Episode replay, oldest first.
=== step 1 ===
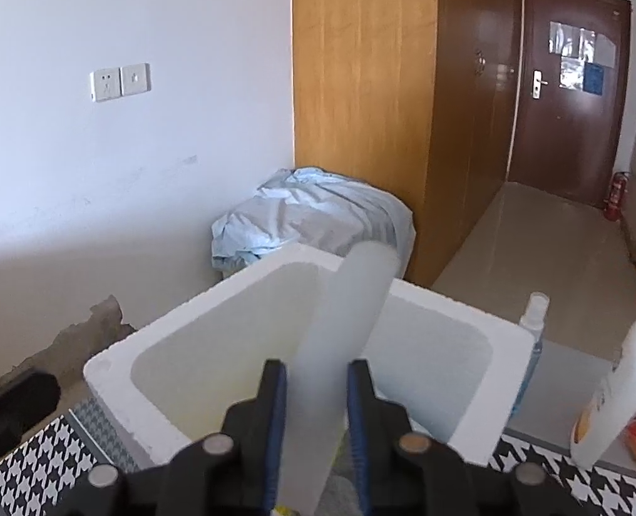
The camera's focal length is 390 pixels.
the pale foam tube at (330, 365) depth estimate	12.3 cm
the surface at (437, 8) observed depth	100.6 cm
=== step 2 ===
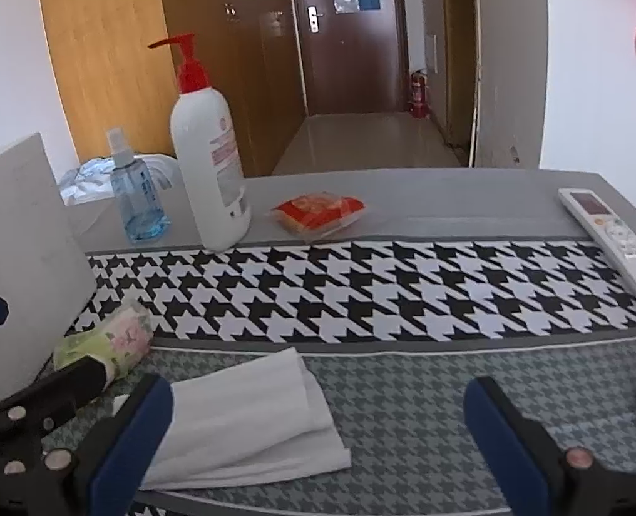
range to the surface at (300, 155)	272.8 cm
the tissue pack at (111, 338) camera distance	22.5 cm
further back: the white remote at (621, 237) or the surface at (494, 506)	The white remote at (621, 237)
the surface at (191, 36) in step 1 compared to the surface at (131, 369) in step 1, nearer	The surface at (131, 369) in step 1
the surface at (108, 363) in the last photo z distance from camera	21.8 cm
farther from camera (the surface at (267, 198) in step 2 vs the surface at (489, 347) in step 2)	The surface at (267, 198) in step 2
